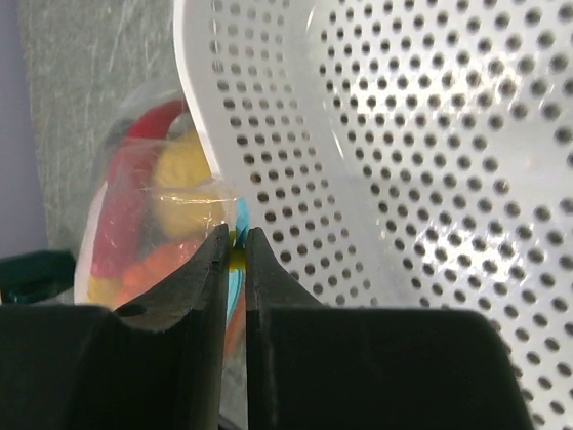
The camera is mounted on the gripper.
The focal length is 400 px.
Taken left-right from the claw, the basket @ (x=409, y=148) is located 9 cm right.
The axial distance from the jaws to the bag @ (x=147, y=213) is 5 cm.
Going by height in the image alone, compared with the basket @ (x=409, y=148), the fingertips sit lower.
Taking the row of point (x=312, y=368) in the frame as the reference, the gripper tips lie above it.
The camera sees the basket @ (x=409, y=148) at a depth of 23 cm.
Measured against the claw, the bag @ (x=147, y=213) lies left.
